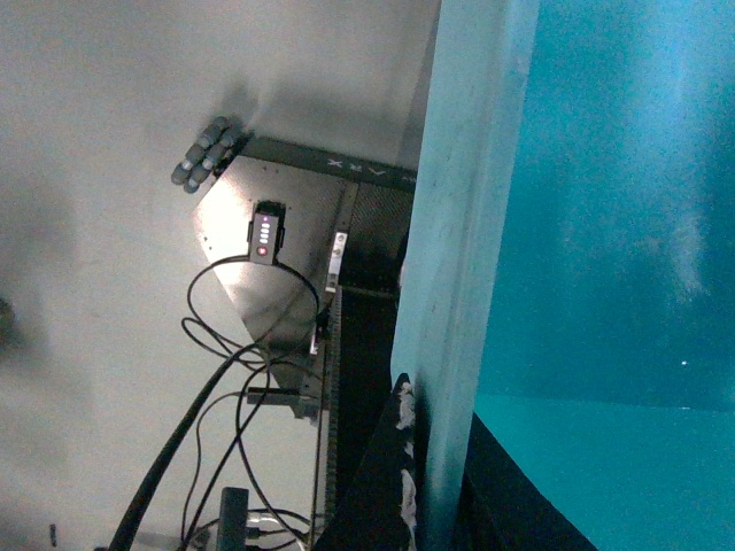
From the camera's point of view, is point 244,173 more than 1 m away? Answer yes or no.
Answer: no
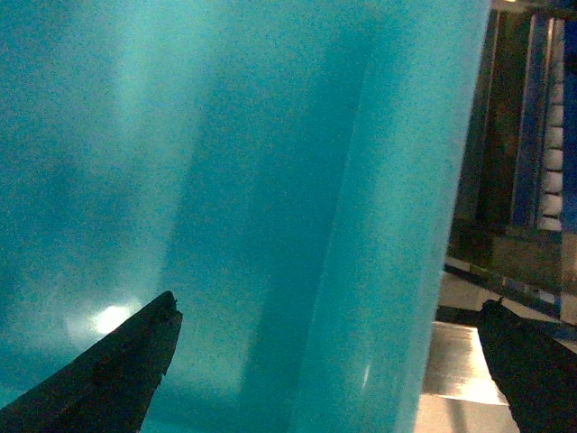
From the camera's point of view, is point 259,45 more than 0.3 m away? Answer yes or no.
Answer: no
